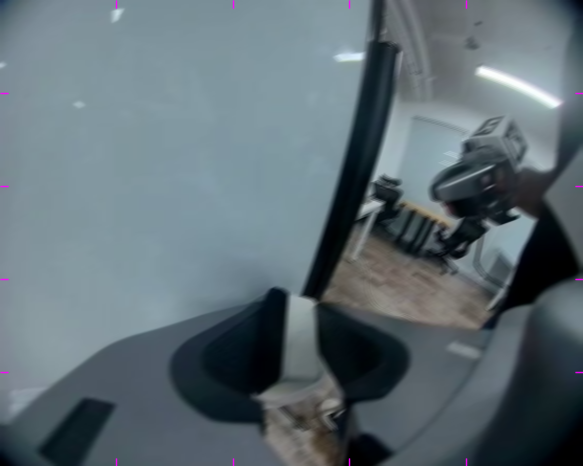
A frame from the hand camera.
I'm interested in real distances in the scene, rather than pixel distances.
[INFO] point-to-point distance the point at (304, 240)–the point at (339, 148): 0.071 m
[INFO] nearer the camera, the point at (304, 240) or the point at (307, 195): the point at (307, 195)
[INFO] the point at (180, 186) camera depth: 0.044 m
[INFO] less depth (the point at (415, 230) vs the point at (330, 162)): the point at (330, 162)
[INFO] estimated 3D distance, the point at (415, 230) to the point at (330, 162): 3.393 m
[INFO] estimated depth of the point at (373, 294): 1.465 m
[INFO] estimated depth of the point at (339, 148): 0.097 m
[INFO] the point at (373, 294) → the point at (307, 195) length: 1.723 m
